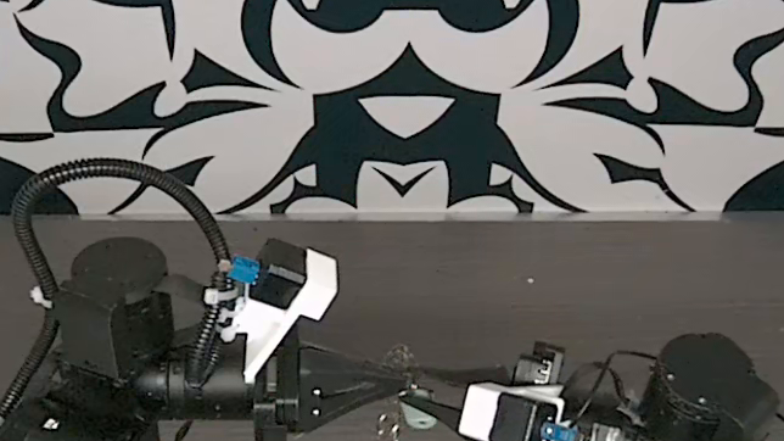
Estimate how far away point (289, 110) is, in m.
1.138
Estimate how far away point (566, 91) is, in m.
1.127
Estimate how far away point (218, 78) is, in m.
1.108
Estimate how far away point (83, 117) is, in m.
1.153
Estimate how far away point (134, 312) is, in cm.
54.4
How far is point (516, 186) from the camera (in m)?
1.240
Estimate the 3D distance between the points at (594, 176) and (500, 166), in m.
0.127
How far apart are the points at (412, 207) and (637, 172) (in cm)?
30.3
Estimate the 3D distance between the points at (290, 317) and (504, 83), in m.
0.663
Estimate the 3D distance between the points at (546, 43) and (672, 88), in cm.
18.0
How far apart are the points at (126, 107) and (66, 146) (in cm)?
10.2
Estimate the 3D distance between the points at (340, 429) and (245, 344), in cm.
9.4
